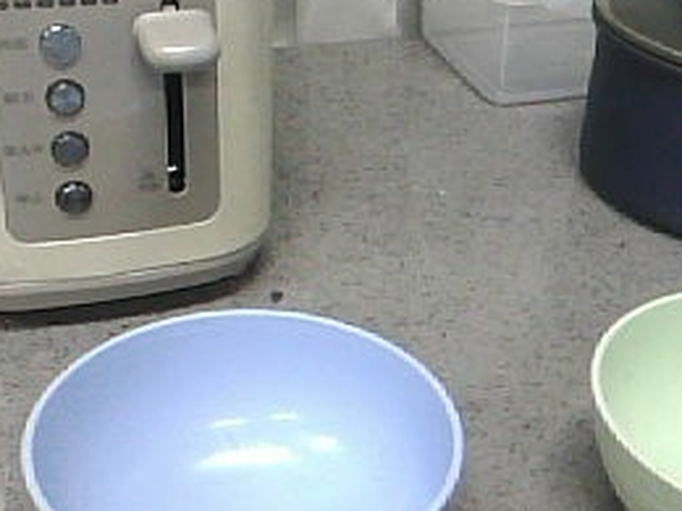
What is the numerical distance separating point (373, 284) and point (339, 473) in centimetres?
14.8

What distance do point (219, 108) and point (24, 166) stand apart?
76 millimetres

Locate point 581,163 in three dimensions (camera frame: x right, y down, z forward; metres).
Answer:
(0.126, -0.048, 0.674)

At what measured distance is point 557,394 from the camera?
0.510 metres

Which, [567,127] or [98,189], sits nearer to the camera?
[98,189]

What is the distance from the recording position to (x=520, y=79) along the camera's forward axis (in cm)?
73.4

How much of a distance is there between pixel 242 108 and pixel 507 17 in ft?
0.801

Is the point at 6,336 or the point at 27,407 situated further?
the point at 6,336

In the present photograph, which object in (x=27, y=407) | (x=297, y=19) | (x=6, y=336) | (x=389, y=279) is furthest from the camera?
(x=297, y=19)

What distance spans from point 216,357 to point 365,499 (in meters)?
0.073

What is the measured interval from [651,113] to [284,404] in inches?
9.86

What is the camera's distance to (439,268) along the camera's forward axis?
59.0 centimetres

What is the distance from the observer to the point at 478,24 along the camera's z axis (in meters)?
0.738

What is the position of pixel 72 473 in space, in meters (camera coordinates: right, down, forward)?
(-0.085, 0.069, 0.407)

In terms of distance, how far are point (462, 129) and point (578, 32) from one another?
3.35 inches

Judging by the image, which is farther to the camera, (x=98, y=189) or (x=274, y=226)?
(x=274, y=226)

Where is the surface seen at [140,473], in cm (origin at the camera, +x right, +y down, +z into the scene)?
(-6.7, 7.3, 43.3)

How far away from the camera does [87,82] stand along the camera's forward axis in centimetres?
48.1

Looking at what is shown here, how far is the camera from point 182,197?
52.0 centimetres

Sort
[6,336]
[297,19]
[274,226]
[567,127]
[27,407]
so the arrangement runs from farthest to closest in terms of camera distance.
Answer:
1. [297,19]
2. [567,127]
3. [274,226]
4. [6,336]
5. [27,407]

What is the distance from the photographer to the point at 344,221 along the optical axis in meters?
0.623

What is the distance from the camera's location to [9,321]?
1.776 feet

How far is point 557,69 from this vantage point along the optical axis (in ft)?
2.410
